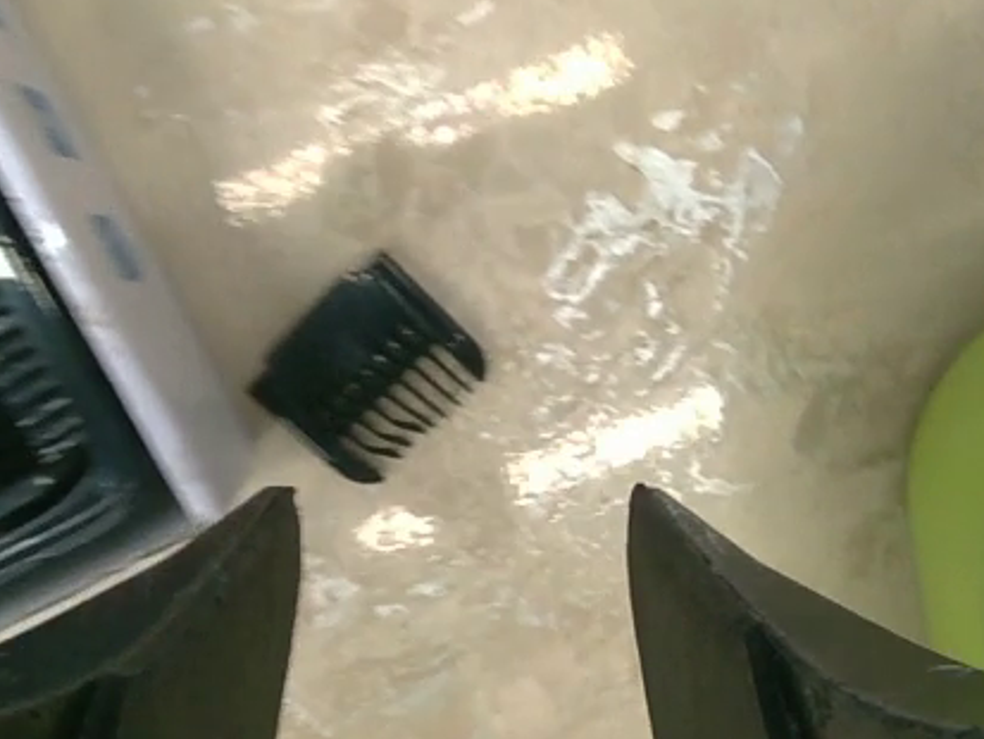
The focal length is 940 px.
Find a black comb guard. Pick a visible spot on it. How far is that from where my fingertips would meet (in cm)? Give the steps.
Where the fingertips would meet: at (462, 509), depth ≈ 14.9 cm
Black comb guard: at (375, 363), depth ≈ 23.4 cm
Ahead = object depth - fingertip depth = 23.4 - 14.9 = 8.5 cm
Right of the fingertips ≈ -2.3 cm
Down from the fingertips ≈ -2.6 cm
Total distance = √(ahead² + right² + down²) = √(8.5² + (-2.3)² + (-2.6)²) = 9.2 cm
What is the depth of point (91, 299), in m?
0.178
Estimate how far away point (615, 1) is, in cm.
23.1
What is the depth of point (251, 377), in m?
0.242
